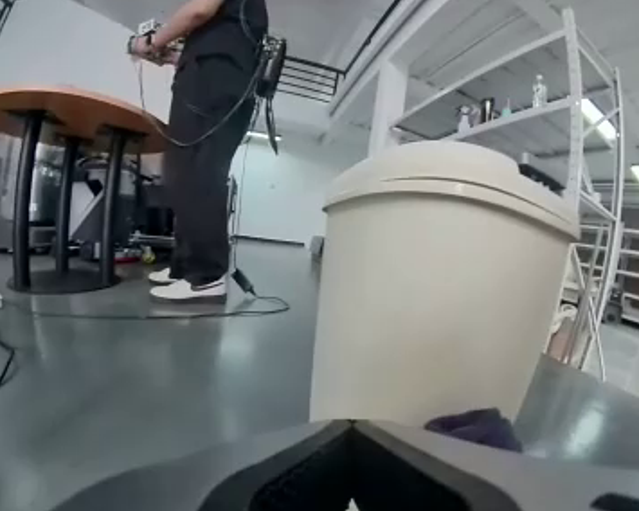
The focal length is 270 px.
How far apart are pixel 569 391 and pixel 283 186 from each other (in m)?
5.74

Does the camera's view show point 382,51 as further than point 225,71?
Yes

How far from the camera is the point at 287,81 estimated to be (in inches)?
192.34

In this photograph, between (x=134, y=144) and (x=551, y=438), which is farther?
(x=134, y=144)

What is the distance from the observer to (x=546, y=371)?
0.70 meters

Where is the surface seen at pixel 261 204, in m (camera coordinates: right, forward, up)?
(-1.210, 5.693, 1.083)

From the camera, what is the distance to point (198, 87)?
930mm

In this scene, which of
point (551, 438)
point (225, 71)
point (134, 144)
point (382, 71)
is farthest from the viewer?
point (382, 71)

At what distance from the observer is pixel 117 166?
1.13 m

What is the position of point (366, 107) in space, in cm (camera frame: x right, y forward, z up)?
(67.0, 388.2, 227.6)

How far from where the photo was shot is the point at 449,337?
0.557 feet

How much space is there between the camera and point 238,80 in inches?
38.21

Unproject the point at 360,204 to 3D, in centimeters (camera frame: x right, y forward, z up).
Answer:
(3.4, 22.3, 4.3)

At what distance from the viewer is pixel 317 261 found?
3.13 metres

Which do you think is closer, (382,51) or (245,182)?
(382,51)

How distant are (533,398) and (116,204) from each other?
5.807 ft

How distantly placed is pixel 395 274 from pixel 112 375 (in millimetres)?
633

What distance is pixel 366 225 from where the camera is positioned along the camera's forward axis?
21.5 centimetres

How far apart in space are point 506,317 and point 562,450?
50.3 centimetres

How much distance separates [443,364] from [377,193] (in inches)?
5.30

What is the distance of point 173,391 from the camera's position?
1.597ft

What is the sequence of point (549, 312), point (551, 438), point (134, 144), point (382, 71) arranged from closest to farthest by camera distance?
point (549, 312), point (551, 438), point (134, 144), point (382, 71)

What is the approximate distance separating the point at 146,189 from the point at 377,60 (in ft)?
9.61
